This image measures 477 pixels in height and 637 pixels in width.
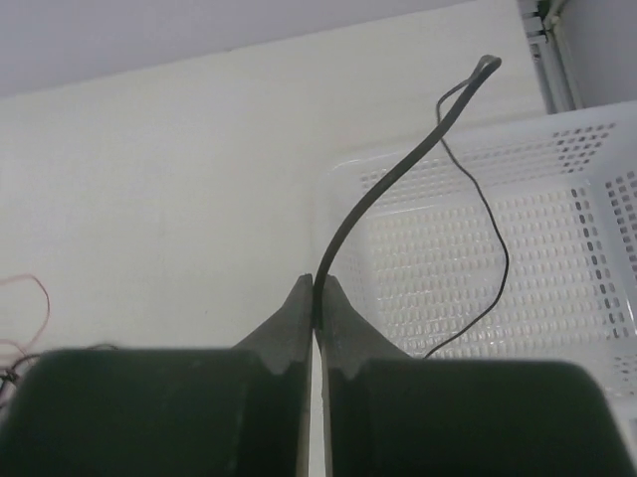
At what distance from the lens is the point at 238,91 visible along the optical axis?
562mm

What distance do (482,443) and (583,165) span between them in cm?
50.2

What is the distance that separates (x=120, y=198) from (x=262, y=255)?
23.1cm

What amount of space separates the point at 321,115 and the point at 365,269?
224 mm

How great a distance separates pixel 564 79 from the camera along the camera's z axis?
20.50 inches

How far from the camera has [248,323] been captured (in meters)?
0.475

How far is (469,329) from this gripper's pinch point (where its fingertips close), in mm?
337

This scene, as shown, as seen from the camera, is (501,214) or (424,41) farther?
(424,41)

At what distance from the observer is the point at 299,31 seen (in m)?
0.559

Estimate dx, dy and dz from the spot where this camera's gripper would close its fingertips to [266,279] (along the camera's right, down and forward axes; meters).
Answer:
(-0.065, 0.027, 0.336)

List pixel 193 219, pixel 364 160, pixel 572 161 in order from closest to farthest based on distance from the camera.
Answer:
pixel 364 160
pixel 572 161
pixel 193 219

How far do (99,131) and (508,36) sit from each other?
603mm

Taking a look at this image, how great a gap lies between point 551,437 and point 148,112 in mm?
649

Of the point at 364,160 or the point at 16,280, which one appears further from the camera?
the point at 16,280

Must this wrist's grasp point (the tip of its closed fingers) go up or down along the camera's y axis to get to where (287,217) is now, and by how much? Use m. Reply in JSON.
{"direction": "up", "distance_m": 0.052}

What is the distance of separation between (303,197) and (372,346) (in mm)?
432

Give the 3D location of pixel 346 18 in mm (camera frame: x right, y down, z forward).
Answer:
(38, -320, 546)

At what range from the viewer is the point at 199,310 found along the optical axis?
489 millimetres

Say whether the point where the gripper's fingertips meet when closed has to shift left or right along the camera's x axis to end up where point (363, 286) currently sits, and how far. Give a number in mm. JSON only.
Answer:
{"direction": "right", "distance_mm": 53}

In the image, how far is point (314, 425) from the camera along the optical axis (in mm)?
437

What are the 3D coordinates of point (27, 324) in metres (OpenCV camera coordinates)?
(-0.397, 0.110, 0.521)

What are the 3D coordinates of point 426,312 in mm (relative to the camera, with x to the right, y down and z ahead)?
(122, 79, 443)

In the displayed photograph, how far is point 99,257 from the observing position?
1.739 ft

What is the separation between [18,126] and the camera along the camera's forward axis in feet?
2.007

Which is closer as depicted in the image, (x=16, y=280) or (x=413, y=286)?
(x=413, y=286)

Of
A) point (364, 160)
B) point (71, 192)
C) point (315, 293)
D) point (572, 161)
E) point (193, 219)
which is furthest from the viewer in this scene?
point (71, 192)

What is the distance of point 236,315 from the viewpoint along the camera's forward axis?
480mm
